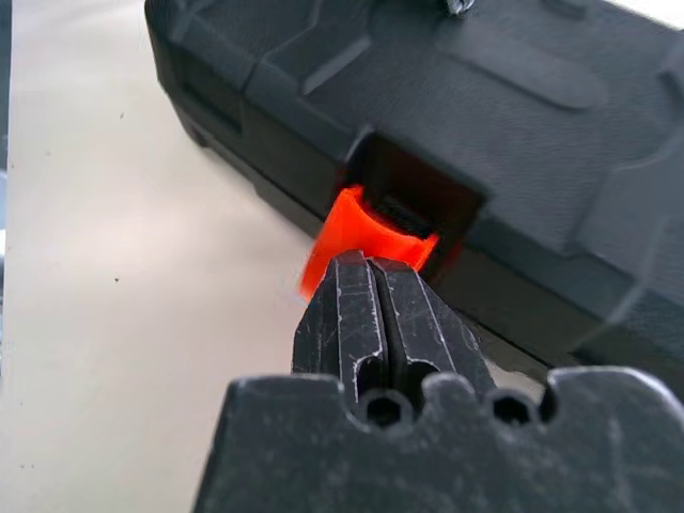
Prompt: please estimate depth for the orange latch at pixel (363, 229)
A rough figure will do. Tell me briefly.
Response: Close to 10 centimeters.

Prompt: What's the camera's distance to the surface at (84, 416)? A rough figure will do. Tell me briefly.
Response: About 13 centimeters.

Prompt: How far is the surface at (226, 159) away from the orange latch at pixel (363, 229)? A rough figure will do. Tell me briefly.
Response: roughly 9 centimeters

